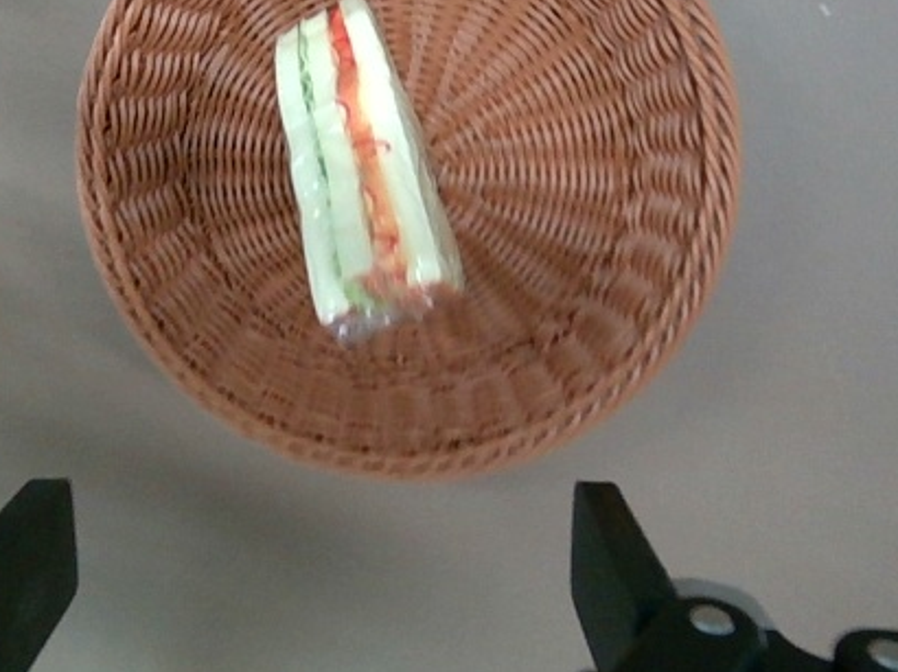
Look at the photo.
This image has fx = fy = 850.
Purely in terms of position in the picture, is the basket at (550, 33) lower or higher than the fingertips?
higher
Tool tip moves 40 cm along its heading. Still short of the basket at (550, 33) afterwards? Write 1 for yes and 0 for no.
0
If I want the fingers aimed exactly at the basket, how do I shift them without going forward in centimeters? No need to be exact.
right 9, up 10
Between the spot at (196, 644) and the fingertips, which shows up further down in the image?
the spot at (196, 644)
